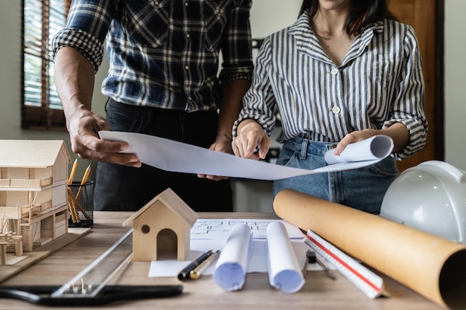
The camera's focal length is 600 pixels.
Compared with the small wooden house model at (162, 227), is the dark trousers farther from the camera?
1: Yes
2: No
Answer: 1: Yes
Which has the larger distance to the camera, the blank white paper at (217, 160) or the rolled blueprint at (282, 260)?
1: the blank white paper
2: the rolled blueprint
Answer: 1: the blank white paper
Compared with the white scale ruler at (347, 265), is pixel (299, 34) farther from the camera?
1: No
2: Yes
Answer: 2: Yes
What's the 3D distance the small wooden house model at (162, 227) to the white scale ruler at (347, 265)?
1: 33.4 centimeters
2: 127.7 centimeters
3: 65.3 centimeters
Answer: 1: 33.4 centimeters
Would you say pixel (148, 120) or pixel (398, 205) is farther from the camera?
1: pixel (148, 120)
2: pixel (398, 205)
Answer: 1: pixel (148, 120)
